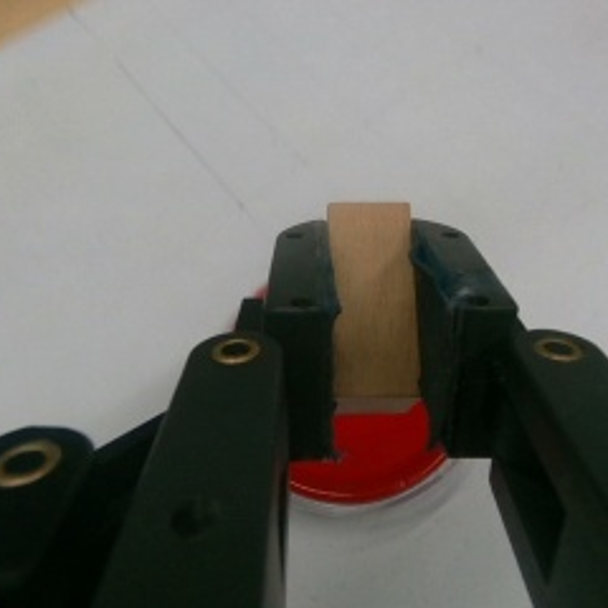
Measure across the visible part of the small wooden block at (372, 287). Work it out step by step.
Physical size ≈ 4.2 cm
Endpoints: (369, 204), (378, 412)
Size in the image = sqrt((378 - 369)^2 + (412 - 204)^2) = 208 px
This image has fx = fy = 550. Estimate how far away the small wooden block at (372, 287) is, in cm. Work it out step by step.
Distance from the camera = focal length * physical size / size in the image = 550 * 4.2 / 208 = 11.1 cm
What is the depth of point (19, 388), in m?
0.183
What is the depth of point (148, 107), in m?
0.230
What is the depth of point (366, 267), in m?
0.107
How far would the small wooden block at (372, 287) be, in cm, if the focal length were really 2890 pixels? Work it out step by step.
Distance from the camera = focal length * physical size / size in the image = 2890 * 4.2 / 208 = 58.4 cm
